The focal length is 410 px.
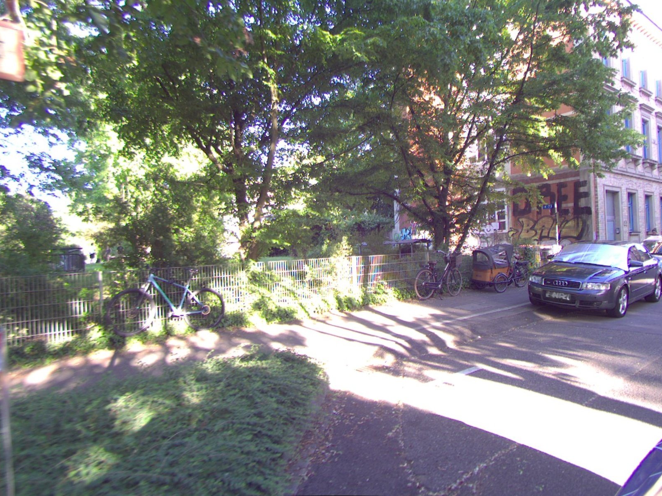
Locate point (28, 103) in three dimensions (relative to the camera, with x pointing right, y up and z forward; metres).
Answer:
(-2.27, 1.05, 3.11)

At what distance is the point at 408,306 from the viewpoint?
9.18 m

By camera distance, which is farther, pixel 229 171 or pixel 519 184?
pixel 519 184

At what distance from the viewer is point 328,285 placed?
873 centimetres

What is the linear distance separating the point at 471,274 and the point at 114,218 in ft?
30.6

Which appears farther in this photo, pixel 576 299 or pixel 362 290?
pixel 362 290

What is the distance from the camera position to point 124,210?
7670mm

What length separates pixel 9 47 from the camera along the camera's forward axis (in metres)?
1.46

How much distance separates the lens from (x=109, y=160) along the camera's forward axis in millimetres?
25409

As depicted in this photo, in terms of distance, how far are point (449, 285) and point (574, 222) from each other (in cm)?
954

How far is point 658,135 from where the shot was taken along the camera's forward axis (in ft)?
68.9

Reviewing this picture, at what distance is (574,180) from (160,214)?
1648 centimetres

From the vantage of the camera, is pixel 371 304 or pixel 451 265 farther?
pixel 451 265

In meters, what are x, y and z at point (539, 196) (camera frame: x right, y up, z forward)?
(8.34, 2.00, 16.28)

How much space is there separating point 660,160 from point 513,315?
18.8 meters

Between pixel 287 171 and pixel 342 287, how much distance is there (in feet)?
9.24

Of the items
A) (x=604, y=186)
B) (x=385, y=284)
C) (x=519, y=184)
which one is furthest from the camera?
(x=519, y=184)

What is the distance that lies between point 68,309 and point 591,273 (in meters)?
9.52

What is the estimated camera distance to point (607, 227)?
1685 cm

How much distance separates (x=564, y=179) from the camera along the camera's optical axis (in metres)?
17.4

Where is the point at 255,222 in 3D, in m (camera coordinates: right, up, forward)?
(-1.88, 0.60, 10.24)

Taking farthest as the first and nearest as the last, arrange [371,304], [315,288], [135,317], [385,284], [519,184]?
1. [519,184]
2. [385,284]
3. [315,288]
4. [371,304]
5. [135,317]

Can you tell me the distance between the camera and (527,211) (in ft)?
61.8
